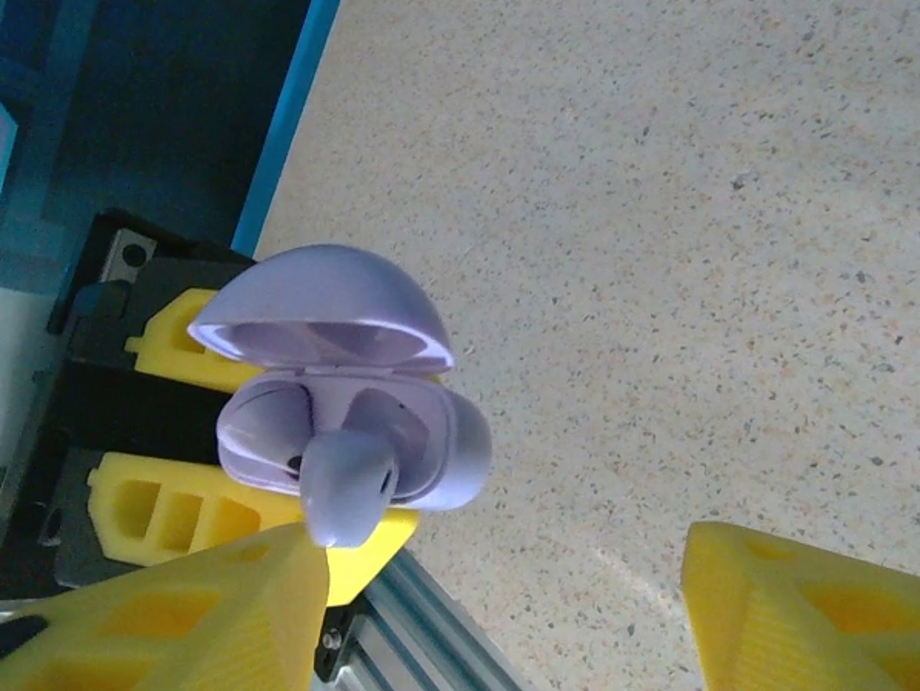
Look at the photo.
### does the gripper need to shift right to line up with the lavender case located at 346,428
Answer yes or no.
no

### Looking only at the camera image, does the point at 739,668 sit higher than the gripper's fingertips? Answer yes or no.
no

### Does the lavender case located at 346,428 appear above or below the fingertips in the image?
above

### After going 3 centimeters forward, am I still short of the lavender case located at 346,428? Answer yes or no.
no

